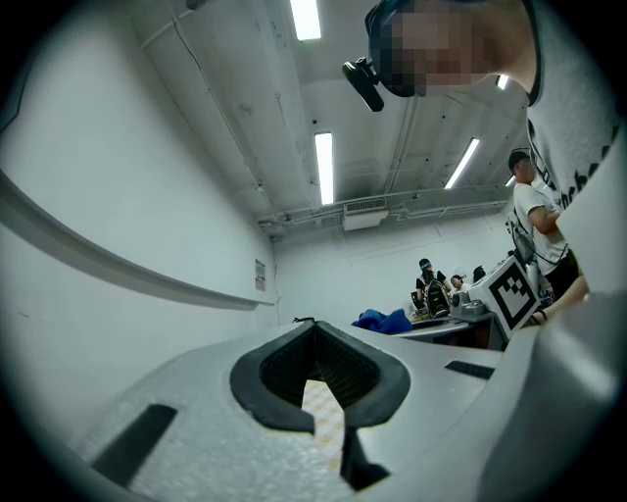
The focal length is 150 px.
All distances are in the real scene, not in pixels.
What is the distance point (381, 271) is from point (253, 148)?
3.34m

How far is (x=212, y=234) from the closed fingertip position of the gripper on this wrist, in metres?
1.83

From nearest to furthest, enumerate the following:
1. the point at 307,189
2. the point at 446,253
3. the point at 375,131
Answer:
the point at 375,131, the point at 307,189, the point at 446,253

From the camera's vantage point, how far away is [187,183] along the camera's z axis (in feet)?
3.81

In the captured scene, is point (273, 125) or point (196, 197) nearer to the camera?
point (196, 197)

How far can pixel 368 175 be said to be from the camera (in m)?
2.69

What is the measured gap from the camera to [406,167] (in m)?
2.75

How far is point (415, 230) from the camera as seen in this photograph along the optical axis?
3.33 metres

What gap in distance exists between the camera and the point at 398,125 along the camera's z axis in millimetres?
1777

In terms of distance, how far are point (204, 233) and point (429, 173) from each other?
4703 millimetres

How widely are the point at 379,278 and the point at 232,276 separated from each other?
2.81 m

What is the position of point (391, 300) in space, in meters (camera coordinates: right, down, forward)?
(1.656, 1.131, 2.809)

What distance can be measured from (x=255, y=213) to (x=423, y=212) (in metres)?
3.73

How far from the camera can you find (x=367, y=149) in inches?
86.41

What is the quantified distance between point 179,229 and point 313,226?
2.90 metres

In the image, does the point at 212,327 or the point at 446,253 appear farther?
the point at 446,253

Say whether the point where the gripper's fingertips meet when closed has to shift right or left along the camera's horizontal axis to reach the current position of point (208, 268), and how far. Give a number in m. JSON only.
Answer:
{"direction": "left", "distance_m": 1.104}

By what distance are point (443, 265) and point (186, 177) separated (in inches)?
194.20

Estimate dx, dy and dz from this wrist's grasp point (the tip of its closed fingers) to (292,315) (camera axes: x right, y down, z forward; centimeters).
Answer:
(-44.4, 137.4, 279.8)

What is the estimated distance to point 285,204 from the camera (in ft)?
9.63

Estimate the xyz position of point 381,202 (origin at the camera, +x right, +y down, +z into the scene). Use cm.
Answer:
(141.4, -92.9, 281.8)

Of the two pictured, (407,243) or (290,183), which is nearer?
(290,183)

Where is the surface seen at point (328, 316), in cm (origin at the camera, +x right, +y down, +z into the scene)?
(31.6, 141.5, 284.2)

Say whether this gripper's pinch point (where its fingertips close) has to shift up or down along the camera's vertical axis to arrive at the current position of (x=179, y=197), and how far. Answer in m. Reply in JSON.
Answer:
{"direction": "up", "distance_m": 0.520}

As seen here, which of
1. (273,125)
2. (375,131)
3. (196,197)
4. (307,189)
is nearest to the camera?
(196,197)

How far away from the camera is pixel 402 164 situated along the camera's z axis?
2.43m

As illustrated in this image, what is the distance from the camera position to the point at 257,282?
7.914 ft
